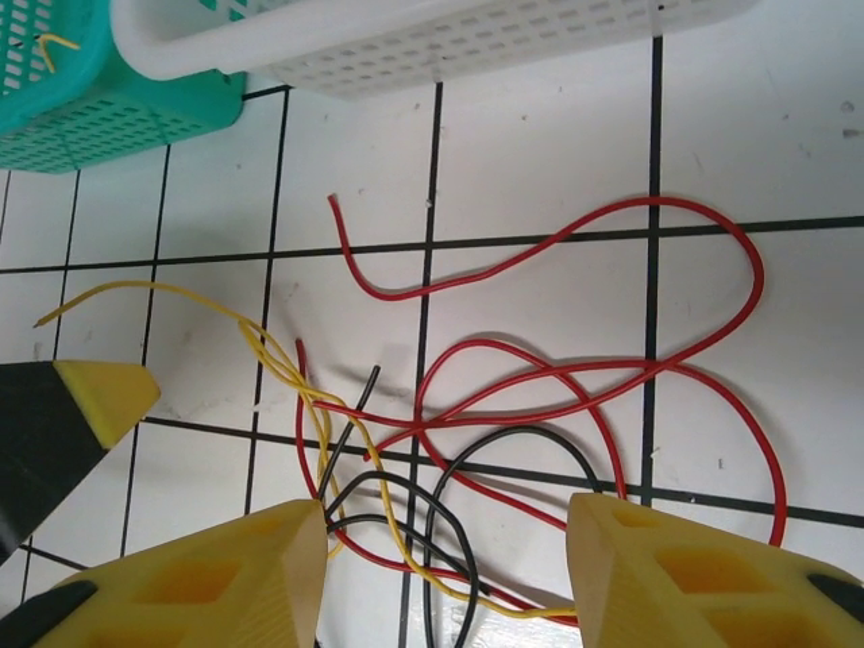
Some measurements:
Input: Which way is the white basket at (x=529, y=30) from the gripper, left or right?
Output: Right, I think.
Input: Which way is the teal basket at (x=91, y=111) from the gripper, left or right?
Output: Left, I think.
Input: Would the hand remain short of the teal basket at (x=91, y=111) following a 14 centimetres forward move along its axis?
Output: yes
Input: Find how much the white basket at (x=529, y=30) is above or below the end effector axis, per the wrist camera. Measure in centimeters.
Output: It's 8.4 centimetres up.
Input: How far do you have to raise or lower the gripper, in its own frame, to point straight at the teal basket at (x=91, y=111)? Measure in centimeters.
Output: Move the gripper 5.2 centimetres up.
